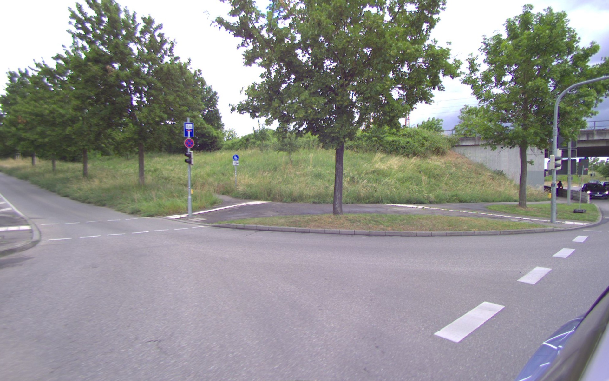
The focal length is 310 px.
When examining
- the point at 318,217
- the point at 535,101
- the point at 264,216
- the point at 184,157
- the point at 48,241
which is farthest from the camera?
the point at 184,157

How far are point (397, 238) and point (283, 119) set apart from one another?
5491 mm

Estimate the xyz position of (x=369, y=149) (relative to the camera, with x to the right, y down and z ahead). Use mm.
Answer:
(7323, -3863, 33499)

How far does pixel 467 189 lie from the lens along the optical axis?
2486 cm

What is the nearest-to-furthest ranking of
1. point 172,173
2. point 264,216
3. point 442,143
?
point 264,216, point 172,173, point 442,143

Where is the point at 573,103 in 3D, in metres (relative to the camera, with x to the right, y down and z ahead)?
(13.17, -3.84, 15.16)

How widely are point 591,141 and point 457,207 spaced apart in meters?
24.0

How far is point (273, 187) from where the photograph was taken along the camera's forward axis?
19487 mm

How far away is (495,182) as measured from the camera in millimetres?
27579

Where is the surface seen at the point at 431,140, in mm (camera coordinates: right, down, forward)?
(13754, -4673, 33010)

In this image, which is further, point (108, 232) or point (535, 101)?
point (535, 101)

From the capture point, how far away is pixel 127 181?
24142 millimetres

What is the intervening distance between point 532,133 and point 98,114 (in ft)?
76.7

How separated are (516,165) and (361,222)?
29583 mm

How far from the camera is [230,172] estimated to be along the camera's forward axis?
2697 cm

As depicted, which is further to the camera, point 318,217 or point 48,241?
point 318,217

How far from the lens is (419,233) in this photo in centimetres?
1035

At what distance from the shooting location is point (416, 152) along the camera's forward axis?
3179 cm

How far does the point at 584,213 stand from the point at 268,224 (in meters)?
15.7

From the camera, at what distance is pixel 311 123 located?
35.3 ft

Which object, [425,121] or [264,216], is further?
[425,121]

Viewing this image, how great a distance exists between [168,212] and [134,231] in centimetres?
464

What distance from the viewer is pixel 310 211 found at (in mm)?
15022
